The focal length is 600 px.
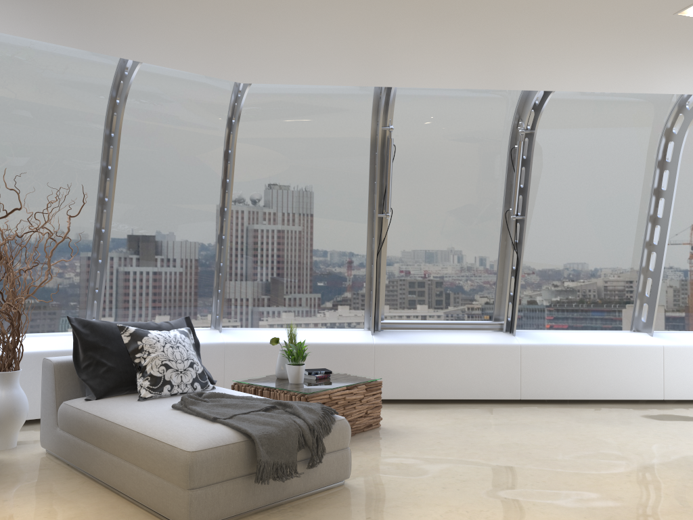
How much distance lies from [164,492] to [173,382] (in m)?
1.16

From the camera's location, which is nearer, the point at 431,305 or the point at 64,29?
the point at 64,29

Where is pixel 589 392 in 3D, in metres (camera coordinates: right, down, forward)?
(2.55, 1.39, 6.32)

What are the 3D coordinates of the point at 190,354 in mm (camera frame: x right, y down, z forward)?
(-1143, 691, 4396)

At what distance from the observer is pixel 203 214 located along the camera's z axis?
6.24 metres

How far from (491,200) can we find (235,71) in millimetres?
3104

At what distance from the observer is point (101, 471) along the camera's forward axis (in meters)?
3.63

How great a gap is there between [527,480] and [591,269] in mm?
3486

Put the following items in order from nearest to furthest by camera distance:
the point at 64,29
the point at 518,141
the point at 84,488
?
1. the point at 84,488
2. the point at 64,29
3. the point at 518,141

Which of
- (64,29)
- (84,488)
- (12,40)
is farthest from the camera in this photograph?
(12,40)

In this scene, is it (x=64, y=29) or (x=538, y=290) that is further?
(x=538, y=290)

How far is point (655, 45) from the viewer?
4.11 m

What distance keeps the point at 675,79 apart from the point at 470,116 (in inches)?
75.4

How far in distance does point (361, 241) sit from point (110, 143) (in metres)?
2.68

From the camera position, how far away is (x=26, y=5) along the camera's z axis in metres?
3.60

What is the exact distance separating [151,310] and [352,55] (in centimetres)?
343

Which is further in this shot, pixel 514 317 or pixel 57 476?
pixel 514 317

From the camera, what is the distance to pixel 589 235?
21.6 feet

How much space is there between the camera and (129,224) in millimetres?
5854

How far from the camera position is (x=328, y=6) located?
3.57m

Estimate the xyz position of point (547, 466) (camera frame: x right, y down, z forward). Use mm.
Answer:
(1393, 1431, 4154)

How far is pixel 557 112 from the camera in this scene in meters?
6.13

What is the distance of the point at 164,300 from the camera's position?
6.26m
